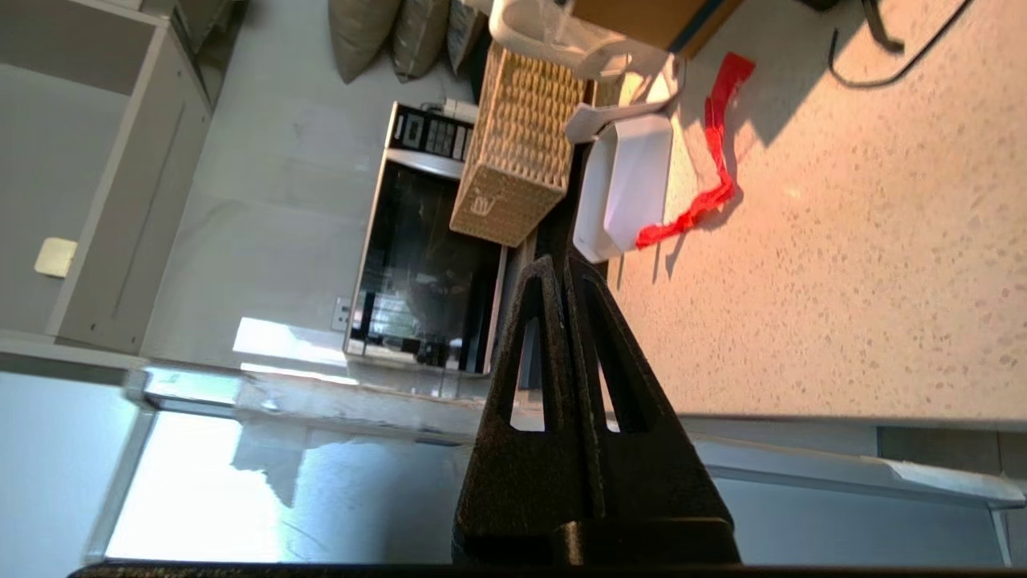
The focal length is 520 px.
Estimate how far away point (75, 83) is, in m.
1.193
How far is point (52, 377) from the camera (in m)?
0.594
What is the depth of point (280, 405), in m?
0.161
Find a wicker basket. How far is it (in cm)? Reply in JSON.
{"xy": [518, 155], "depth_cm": 75.9}
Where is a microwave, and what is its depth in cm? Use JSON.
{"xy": [429, 279], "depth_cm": 99.3}
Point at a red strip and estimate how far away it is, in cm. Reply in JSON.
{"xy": [736, 67], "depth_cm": 46.1}
